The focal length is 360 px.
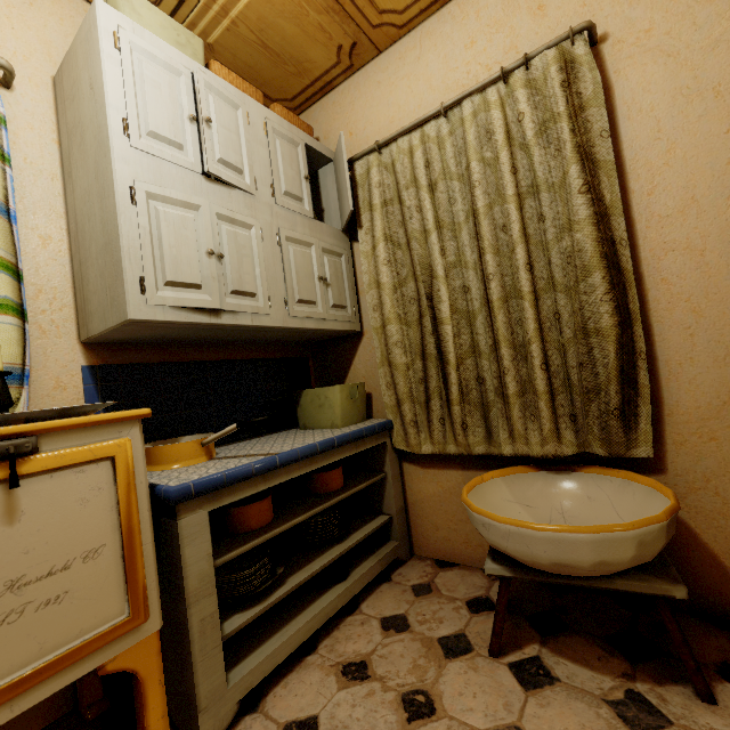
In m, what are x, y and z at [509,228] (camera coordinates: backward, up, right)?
(-1.65, 0.62, 0.65)

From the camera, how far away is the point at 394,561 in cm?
209

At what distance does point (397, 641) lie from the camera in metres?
1.46

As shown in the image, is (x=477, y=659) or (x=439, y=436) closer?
(x=477, y=659)

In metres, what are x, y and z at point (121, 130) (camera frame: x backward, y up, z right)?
(-1.26, 0.81, -0.84)

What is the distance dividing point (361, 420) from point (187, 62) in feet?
5.99

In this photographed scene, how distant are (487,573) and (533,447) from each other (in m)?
0.59

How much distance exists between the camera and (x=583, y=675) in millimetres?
1206

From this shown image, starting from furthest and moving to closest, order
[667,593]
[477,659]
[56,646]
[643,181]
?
[643,181] → [477,659] → [667,593] → [56,646]

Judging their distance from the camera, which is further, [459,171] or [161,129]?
[459,171]

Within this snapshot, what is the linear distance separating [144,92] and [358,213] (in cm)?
111

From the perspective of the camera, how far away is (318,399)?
2037mm

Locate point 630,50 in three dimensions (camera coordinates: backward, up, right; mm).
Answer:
(-1457, 1254, 1059)

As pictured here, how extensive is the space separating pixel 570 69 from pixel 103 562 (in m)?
2.34

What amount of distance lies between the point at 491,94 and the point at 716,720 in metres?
2.36

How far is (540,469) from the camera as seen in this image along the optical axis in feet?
5.55

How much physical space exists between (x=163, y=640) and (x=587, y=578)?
1.39m

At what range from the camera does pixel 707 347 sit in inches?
53.7

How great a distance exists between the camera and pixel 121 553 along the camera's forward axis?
3.18 ft

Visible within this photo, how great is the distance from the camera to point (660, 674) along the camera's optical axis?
3.85ft

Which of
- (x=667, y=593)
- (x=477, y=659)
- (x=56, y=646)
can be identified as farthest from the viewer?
(x=477, y=659)

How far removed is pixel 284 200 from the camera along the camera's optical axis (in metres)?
1.85

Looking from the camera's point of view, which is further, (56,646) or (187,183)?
(187,183)
